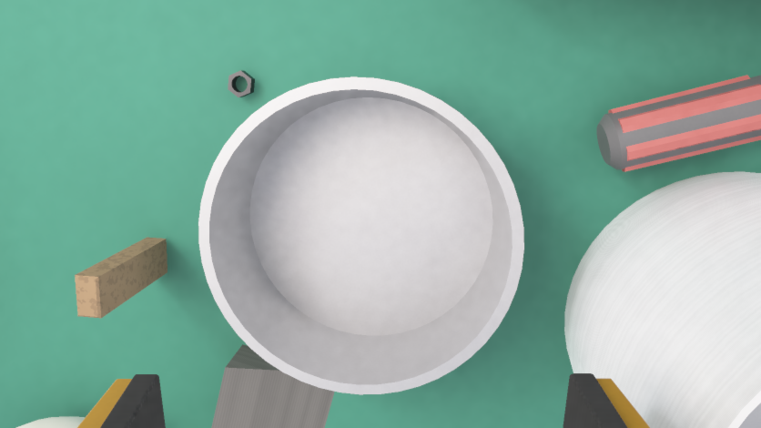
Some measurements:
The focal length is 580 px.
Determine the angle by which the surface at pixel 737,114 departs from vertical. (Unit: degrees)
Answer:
86 degrees.
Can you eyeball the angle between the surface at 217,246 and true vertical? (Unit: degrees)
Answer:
1 degree.
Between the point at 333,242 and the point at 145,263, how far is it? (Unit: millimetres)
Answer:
80 millimeters.
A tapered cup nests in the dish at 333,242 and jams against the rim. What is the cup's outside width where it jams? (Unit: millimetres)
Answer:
111 millimeters.
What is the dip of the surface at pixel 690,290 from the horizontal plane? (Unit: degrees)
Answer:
89 degrees.
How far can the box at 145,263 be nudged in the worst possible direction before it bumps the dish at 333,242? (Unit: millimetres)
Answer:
34 millimeters.
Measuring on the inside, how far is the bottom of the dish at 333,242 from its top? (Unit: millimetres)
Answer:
37 millimeters.
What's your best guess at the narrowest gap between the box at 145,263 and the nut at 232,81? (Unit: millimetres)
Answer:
74 millimeters.
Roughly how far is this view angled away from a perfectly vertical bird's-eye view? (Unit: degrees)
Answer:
14 degrees.
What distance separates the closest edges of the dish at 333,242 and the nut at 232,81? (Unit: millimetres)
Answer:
17 millimeters.
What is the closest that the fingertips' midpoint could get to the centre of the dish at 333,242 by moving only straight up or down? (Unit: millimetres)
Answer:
21 millimeters.
